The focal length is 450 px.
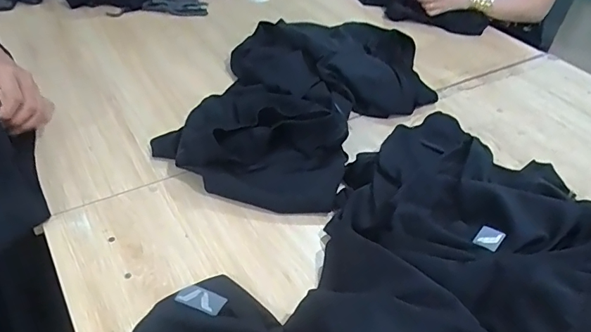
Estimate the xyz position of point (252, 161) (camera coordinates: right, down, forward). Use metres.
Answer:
(-0.066, -0.007, 0.693)

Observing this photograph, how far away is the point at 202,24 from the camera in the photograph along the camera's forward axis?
108.8 centimetres

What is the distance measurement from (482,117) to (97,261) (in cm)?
71.7

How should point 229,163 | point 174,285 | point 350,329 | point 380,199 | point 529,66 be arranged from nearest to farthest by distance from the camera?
1. point 350,329
2. point 174,285
3. point 380,199
4. point 229,163
5. point 529,66

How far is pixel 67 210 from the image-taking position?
2.061 ft

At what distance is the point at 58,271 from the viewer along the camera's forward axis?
0.558 meters

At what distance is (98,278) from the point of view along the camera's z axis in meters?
0.554

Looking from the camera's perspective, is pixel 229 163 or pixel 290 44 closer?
pixel 229 163

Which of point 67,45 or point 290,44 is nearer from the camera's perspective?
point 290,44

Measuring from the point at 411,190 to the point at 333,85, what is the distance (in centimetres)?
33.8

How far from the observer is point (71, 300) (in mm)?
533

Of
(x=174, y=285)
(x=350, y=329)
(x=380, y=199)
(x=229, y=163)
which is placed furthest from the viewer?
(x=229, y=163)

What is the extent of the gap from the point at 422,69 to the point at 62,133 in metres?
0.734

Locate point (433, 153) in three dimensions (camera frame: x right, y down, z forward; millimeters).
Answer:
(200, -18, 658)

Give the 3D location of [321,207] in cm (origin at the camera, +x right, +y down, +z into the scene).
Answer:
(3.9, 6.2, 66.9)

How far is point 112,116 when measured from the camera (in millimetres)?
831

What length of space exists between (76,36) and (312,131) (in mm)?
725

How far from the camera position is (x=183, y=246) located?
1.985 feet

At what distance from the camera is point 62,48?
3.641 feet

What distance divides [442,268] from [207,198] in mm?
356

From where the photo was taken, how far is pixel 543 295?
1.293 ft

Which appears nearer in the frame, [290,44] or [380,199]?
[380,199]

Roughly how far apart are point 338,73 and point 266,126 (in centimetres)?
21.4
